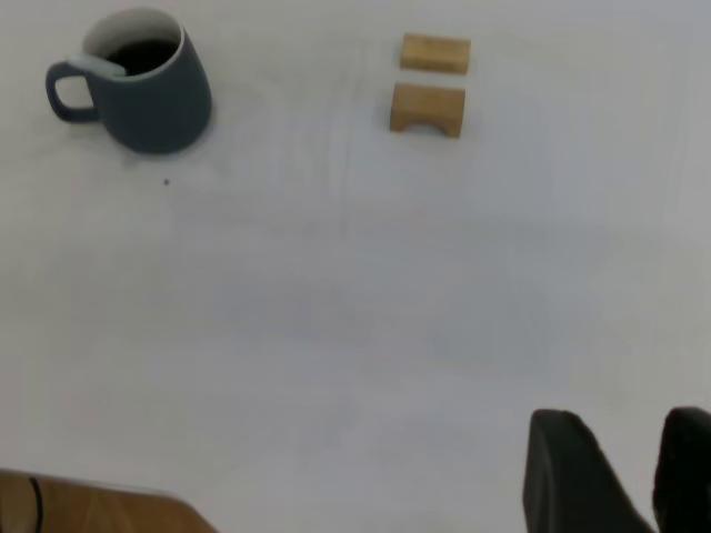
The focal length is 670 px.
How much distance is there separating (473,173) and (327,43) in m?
0.190

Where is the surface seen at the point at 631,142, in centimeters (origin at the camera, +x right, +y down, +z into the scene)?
(24.4, -11.3, 59.1)

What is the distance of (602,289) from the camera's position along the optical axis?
0.530 metres

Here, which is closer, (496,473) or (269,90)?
(496,473)

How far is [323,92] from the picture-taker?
60.8 cm

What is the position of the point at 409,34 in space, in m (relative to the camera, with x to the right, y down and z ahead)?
(0.054, -0.216, 0.618)

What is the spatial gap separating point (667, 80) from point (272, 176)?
0.370 meters

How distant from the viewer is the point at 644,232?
55.3 centimetres

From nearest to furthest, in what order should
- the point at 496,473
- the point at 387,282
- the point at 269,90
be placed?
the point at 496,473 → the point at 387,282 → the point at 269,90

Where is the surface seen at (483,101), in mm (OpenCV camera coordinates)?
(120, -153, 607)

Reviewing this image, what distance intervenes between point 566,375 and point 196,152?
349 millimetres

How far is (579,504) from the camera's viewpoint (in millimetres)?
91

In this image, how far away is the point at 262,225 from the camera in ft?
1.800

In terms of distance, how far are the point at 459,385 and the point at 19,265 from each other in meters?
0.349

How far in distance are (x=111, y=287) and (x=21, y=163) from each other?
14.4cm

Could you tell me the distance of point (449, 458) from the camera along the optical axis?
0.471 meters

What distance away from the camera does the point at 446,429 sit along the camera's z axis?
480 mm

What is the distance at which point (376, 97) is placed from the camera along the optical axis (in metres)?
0.607

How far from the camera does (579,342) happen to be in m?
0.511

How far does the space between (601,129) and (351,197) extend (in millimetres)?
230

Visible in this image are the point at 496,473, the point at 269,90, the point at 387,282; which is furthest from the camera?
the point at 269,90

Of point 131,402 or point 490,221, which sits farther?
point 490,221

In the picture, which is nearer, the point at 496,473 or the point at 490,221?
the point at 496,473
